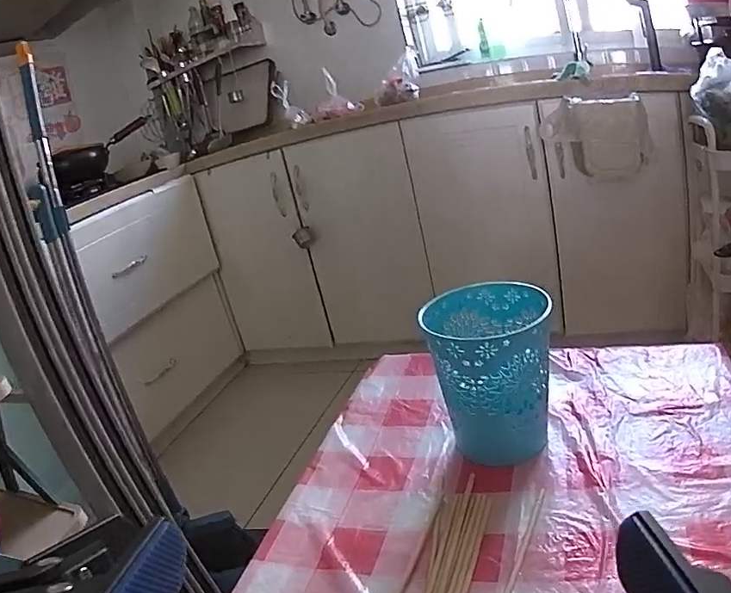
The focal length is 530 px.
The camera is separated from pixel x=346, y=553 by 17.6 inches.
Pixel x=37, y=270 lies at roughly 20.7 inches from the camera.
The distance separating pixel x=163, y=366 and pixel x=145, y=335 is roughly 4.9 inches.
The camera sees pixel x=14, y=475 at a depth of 20.2 inches.
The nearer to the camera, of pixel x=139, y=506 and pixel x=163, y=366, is pixel x=139, y=506.
